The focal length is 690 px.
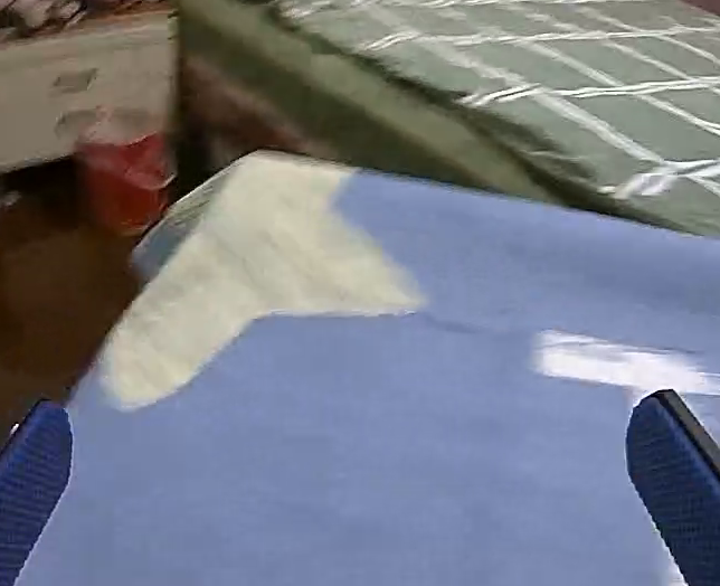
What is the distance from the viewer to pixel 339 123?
129.7cm

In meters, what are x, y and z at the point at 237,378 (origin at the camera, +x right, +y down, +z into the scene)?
(-0.051, 0.037, 0.287)

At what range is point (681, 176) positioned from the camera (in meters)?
0.931

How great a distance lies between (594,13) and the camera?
6.273ft

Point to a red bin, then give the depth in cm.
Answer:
[122,176], 165.8 cm

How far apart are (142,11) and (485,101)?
1.127 metres

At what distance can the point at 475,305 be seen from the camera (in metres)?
0.333

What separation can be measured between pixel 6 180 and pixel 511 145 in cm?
145.1

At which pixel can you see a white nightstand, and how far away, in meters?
(67, 82), 1.658 meters

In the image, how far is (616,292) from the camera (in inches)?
13.52

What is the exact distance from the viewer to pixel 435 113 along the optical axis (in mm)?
1160

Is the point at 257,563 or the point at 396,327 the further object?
the point at 396,327

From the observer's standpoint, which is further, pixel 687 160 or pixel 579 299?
pixel 687 160

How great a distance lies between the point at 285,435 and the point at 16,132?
67.37 inches

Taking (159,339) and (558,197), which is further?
(558,197)

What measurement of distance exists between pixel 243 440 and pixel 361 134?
3.424ft

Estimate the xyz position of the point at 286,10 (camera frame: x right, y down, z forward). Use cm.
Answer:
(-17.7, -68.2, 156.5)

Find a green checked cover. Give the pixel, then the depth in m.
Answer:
(570, 60), 1.414 m

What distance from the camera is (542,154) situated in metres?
0.994

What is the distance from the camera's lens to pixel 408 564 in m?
0.222
